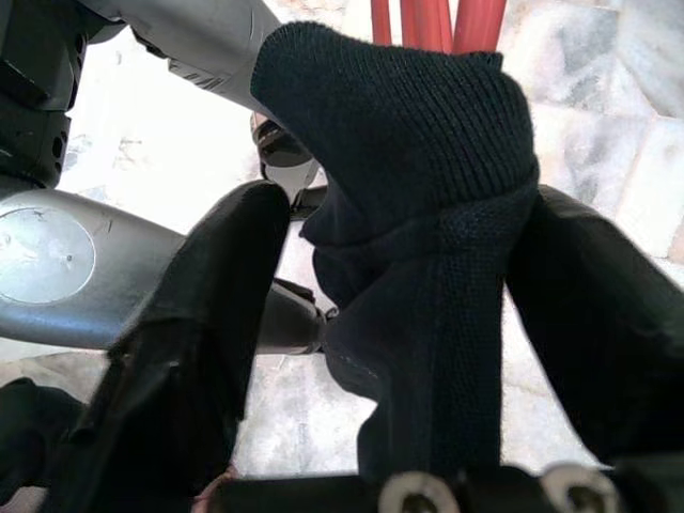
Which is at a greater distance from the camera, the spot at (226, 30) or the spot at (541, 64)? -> That would be the spot at (541, 64).
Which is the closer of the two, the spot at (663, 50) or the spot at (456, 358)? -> Pretty sure it's the spot at (456, 358).
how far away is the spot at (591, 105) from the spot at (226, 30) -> approx 86 centimetres
